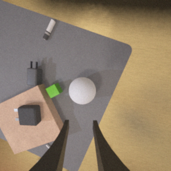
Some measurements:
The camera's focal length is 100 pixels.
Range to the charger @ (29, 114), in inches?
7.9
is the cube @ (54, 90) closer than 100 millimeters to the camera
No
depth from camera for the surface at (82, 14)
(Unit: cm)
21.5
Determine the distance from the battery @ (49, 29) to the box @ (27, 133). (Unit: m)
0.249
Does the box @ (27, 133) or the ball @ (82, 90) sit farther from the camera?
box
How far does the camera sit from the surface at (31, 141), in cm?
23.7
